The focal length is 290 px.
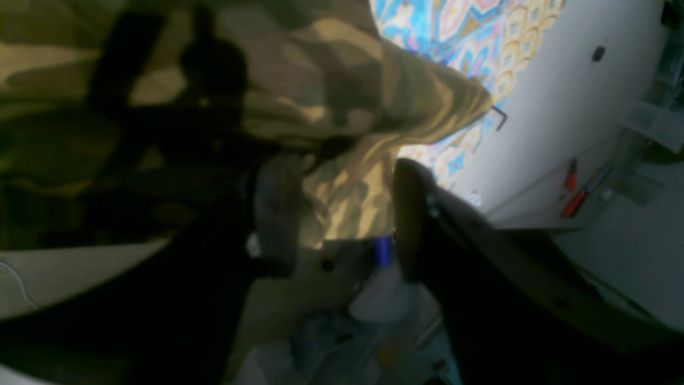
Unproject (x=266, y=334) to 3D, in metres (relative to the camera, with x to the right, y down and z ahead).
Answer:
(-0.383, 0.724, 1.498)

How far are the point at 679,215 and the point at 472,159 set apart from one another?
1.132 m

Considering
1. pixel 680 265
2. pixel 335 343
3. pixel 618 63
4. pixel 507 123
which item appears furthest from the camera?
pixel 335 343

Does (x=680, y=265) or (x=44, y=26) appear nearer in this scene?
(x=44, y=26)

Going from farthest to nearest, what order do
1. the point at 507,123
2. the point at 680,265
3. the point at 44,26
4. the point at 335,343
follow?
1. the point at 335,343
2. the point at 680,265
3. the point at 507,123
4. the point at 44,26

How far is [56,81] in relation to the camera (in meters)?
0.097

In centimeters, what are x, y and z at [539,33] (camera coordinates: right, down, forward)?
(19.7, -15.8, 28.9)

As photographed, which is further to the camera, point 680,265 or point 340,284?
point 340,284

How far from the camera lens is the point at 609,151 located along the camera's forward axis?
30.43 inches

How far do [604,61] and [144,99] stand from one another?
1.944 ft

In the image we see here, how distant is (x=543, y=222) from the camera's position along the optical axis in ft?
2.377

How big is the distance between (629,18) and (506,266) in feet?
1.897

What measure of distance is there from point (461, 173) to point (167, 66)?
0.313m

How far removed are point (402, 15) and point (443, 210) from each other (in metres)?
0.154

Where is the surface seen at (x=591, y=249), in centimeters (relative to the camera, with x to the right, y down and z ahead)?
(94.3, 21.2, 109.3)

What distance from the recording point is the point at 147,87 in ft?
0.366

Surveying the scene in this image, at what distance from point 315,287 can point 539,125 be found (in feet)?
4.293

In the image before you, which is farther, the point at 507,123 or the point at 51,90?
the point at 507,123

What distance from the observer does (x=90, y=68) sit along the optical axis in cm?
10.0

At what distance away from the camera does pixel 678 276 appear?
0.937m

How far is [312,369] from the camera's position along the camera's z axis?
4.732 feet

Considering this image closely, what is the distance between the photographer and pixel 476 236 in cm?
7.2

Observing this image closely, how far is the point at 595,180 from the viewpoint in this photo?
0.810 metres
